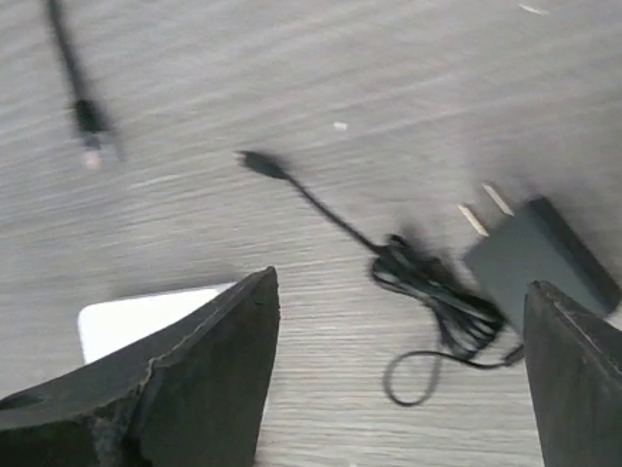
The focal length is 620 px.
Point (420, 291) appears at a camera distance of 9.8 inches.
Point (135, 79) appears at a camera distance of 13.6 inches.
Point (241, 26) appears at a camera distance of 11.8 inches.
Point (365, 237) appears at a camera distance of 10.8 inches.
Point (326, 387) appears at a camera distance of 11.7 inches.
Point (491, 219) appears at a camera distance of 9.4 inches.
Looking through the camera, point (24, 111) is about 16.0 inches away.
